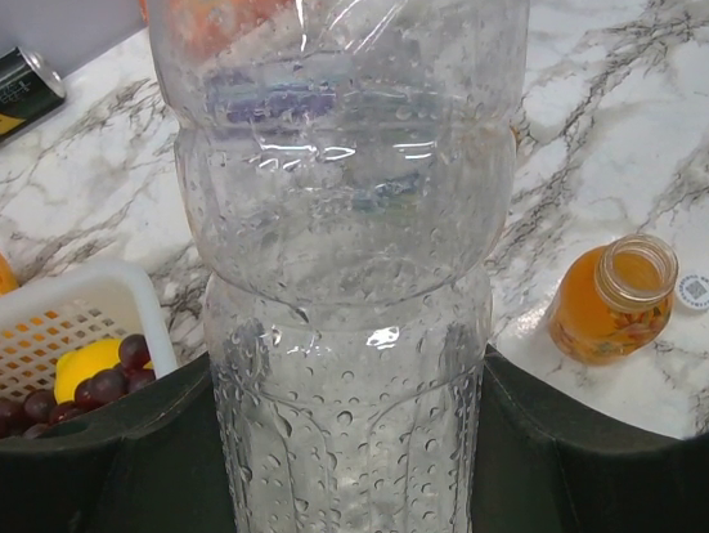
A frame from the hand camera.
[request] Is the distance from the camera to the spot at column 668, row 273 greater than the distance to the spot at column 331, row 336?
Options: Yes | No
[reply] Yes
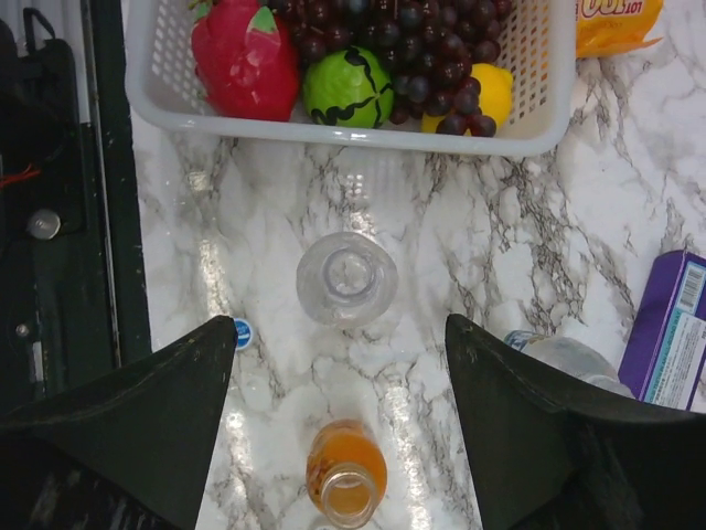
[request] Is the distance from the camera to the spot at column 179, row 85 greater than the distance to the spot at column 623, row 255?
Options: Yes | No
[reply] No
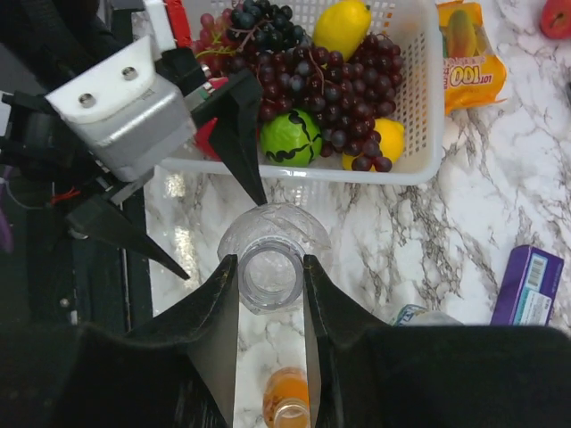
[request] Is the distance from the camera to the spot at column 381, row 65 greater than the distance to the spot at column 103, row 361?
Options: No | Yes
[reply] Yes
